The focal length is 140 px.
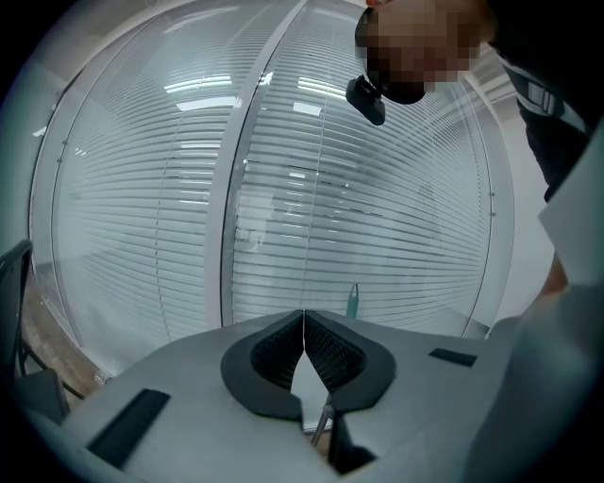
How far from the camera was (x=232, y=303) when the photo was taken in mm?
275

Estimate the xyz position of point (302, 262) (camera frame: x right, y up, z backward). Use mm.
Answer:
(-1, -43, -287)

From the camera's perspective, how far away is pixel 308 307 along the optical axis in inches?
11.84

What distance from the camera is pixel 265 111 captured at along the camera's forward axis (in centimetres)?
23.5

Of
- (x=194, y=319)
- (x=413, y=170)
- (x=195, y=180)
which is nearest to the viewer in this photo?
(x=195, y=180)

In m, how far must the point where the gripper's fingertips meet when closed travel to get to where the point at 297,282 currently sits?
0.184

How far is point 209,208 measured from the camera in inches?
9.38

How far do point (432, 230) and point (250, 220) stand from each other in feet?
1.587

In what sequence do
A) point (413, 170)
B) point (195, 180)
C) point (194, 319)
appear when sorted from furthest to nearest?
point (413, 170)
point (194, 319)
point (195, 180)

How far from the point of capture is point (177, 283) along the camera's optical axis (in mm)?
250

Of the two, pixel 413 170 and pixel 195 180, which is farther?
pixel 413 170

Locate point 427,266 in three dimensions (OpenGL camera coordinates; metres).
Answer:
(0.373, -0.074, -0.343)

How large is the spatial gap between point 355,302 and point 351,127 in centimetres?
41.3

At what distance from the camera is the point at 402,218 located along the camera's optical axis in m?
0.310

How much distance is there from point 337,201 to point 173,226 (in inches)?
13.67

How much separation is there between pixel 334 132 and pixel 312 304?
384mm

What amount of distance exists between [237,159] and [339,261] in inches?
11.58

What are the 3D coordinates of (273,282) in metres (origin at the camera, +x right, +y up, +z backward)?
(-0.061, -0.084, -0.283)

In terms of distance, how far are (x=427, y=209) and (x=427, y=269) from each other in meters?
0.175

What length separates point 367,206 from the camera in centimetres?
29.3

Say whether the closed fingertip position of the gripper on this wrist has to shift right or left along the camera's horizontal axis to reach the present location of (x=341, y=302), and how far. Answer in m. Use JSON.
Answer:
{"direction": "right", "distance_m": 0.081}

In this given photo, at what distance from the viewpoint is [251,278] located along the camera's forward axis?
0.275 metres

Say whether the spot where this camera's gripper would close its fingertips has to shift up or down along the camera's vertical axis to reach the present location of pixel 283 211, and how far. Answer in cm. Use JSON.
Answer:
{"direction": "up", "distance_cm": 11.1}

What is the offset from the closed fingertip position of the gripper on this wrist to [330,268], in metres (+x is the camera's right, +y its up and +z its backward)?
(0.051, -0.003, -0.187)

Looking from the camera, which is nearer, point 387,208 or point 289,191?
point 289,191

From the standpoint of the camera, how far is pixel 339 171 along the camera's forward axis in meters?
0.275

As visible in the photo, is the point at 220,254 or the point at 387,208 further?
the point at 387,208
